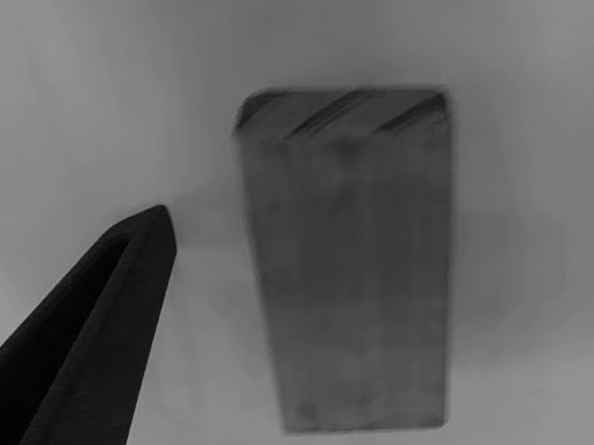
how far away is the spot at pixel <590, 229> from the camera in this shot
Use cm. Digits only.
16.0
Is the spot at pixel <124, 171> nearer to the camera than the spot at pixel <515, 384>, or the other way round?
spot at pixel <124, 171>
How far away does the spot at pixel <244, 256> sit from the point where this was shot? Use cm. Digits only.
16.6
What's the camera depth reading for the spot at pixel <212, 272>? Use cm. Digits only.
16.9
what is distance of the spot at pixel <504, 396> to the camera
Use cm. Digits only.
18.7
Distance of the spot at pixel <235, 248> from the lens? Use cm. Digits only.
16.6
